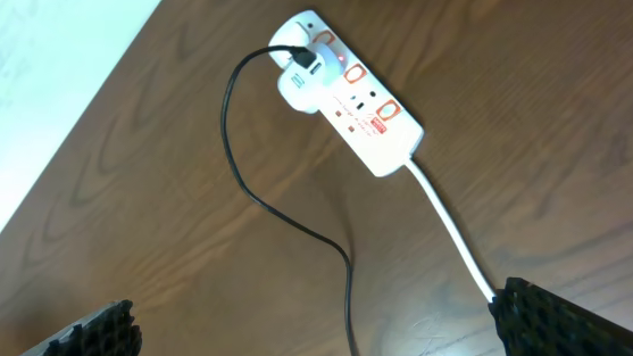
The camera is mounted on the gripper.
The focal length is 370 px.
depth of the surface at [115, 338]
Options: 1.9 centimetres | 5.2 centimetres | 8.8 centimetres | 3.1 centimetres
8.8 centimetres
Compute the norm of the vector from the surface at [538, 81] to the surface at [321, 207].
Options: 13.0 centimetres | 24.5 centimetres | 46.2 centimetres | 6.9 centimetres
24.5 centimetres
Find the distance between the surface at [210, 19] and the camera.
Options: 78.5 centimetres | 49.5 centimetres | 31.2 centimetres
49.5 centimetres
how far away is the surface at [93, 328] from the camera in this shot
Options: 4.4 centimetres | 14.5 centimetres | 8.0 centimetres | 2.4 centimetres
8.0 centimetres
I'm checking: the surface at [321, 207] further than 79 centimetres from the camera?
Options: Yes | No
No
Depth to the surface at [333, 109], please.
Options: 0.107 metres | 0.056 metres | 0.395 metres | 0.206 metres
0.395 metres
